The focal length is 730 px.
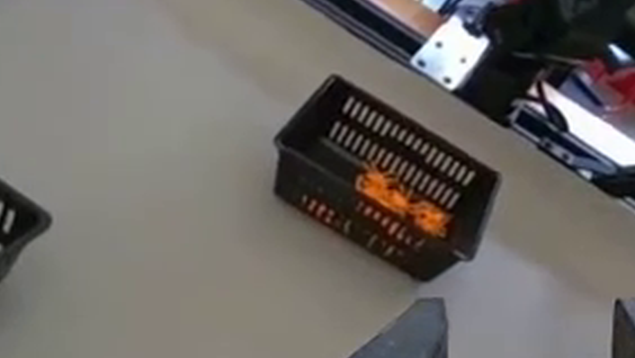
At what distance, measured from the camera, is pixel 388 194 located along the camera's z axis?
55.2 cm

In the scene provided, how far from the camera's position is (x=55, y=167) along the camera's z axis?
0.47 metres

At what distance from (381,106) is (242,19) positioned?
164 millimetres

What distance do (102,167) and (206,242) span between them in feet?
0.26

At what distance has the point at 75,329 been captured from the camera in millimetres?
397

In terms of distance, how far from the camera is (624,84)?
2.51 meters

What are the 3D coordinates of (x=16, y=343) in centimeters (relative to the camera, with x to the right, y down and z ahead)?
(-14.4, 8.1, 38.1)

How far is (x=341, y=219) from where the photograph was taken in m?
0.51

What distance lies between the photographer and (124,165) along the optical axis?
490 mm

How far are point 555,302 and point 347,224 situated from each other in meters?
0.18

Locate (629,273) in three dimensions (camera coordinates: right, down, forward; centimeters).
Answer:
(27.8, 8.4, 61.3)

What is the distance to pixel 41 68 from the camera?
52.4 centimetres

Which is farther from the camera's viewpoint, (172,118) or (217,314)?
(172,118)

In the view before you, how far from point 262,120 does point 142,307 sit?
19.8cm

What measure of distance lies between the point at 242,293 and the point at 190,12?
282mm

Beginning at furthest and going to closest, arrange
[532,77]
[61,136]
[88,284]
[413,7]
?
1. [413,7]
2. [532,77]
3. [61,136]
4. [88,284]

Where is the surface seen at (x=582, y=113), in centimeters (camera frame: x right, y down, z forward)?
(30.1, -7.5, 79.7)

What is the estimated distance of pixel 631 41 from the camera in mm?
946

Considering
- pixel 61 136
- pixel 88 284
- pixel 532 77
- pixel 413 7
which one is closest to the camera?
pixel 88 284

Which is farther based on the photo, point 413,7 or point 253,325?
point 413,7

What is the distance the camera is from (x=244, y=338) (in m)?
0.43

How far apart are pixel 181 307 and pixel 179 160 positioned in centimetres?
11.8

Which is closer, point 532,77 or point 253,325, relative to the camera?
point 253,325
